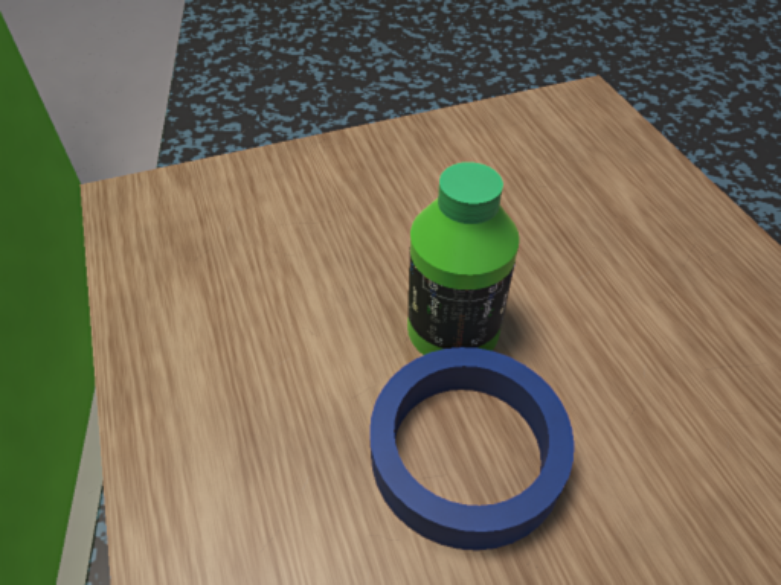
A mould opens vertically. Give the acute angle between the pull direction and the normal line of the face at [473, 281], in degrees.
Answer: Approximately 89 deg
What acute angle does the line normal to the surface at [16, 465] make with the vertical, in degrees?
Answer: Approximately 90 deg
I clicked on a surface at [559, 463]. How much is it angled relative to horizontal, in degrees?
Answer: Approximately 0 deg
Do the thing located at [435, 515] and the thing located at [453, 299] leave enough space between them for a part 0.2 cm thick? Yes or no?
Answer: Yes
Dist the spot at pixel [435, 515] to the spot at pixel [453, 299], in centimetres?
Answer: Approximately 10.4 cm
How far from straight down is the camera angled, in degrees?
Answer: Approximately 41 deg
